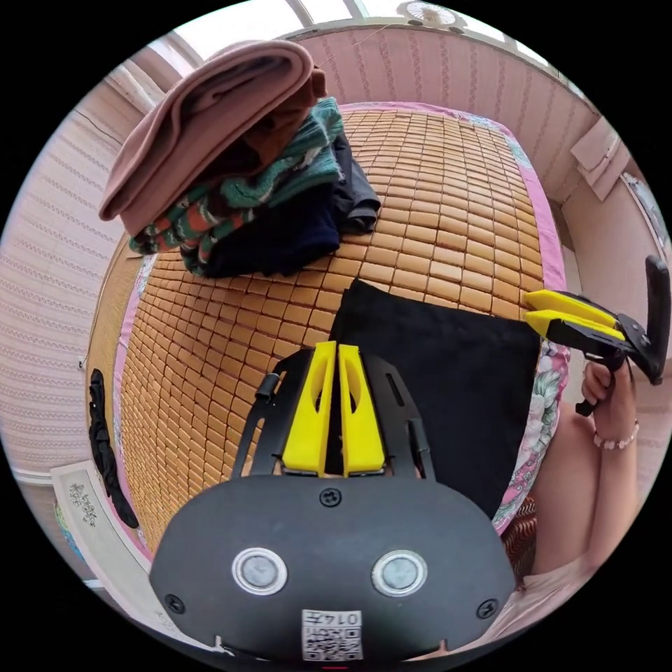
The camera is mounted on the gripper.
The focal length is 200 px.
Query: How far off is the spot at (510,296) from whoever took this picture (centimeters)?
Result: 20.2 centimeters.
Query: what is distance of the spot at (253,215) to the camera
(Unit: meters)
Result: 0.217 meters.
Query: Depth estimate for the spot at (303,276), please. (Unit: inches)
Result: 10.8 inches.
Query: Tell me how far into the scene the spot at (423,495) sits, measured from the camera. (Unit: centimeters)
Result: 4.5 centimeters.
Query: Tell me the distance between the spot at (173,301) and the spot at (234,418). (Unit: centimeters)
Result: 32.1 centimeters.
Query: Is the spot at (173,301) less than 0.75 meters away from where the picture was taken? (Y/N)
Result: Y.
